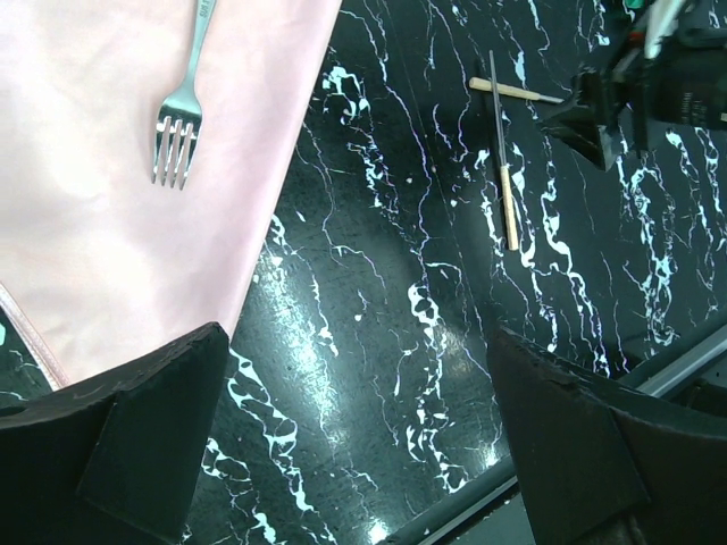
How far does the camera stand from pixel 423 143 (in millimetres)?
387

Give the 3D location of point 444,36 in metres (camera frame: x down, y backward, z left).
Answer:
(-0.214, -0.391, -0.071)

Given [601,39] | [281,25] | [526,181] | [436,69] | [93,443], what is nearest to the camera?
[93,443]

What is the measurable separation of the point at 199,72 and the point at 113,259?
0.473ft

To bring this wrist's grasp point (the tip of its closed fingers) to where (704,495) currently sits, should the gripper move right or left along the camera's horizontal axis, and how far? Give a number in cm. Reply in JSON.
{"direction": "right", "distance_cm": 4.7}

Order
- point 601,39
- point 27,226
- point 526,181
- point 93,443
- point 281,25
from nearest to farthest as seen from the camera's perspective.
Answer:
point 93,443 → point 27,226 → point 281,25 → point 526,181 → point 601,39

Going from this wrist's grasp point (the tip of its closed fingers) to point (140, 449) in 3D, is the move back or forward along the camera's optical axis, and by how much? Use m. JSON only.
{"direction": "back", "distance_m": 0.061}

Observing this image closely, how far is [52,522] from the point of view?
0.218 feet

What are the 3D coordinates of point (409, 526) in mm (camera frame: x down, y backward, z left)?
(228, -401, -40)

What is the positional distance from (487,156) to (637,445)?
1.246 ft

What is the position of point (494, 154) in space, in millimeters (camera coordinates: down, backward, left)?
(-116, -419, -123)

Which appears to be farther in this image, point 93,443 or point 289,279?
point 289,279

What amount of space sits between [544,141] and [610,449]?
423mm

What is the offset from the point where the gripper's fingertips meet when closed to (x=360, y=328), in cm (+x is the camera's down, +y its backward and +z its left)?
(2.4, -22.3, 0.2)

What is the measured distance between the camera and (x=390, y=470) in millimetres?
390

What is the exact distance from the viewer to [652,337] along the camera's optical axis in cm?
52.3

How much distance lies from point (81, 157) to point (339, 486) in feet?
1.033

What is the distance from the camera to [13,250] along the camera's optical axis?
0.274 meters

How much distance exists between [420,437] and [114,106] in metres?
0.356

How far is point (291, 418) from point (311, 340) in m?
0.064

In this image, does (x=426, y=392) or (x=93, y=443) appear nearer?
(x=93, y=443)

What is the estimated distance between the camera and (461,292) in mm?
411

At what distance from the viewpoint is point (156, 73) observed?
301 millimetres

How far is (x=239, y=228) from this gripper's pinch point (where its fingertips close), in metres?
0.206

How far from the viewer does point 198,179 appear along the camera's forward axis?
31.5 centimetres

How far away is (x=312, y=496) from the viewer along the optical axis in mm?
363

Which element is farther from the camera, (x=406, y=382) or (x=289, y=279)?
(x=406, y=382)
